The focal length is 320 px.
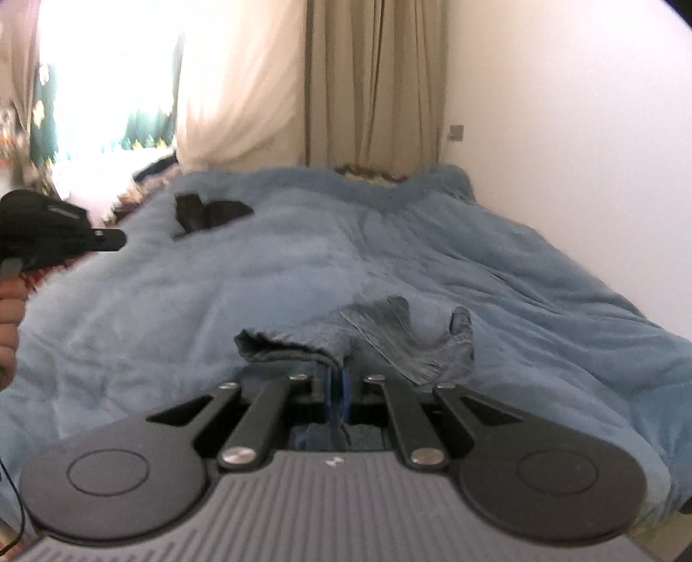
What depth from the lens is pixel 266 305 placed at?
0.539 m

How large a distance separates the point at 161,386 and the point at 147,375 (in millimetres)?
43

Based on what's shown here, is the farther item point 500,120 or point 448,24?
point 448,24

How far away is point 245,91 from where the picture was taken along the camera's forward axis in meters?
1.622

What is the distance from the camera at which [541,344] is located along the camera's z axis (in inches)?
19.19

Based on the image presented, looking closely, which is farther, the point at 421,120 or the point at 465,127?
the point at 421,120

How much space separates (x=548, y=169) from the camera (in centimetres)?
84.5

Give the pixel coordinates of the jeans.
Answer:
[381,337]

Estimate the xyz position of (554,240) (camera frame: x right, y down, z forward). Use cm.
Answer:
(69.5, -13.8, 84.4)

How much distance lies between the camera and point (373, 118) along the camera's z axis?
1.706 meters

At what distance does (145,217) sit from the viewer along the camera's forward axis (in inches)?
46.49

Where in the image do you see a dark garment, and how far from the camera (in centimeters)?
(208, 214), 122.1 centimeters

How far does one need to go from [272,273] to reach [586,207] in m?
0.865

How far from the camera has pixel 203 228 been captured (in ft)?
3.898

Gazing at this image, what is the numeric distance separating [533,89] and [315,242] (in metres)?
0.979

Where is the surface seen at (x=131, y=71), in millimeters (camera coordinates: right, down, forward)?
(-1395, -1451, 1492)

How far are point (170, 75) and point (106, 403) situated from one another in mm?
2086

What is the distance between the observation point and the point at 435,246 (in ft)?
3.488

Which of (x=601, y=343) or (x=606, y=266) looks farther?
(x=606, y=266)
